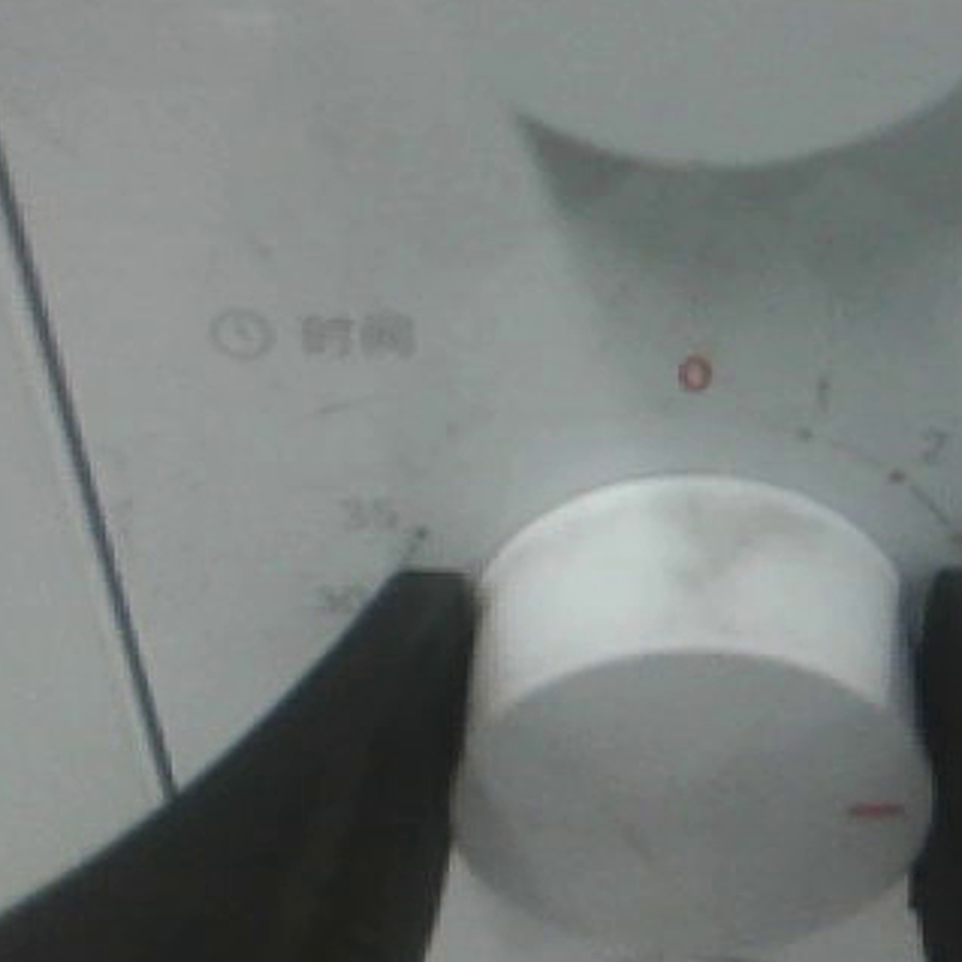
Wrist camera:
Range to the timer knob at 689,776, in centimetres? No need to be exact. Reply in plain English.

The timer knob at 689,776 is at a depth of 11 centimetres.

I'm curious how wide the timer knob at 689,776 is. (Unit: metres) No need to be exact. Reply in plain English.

To fit around the timer knob at 689,776, the fingers should spread 0.03 metres.

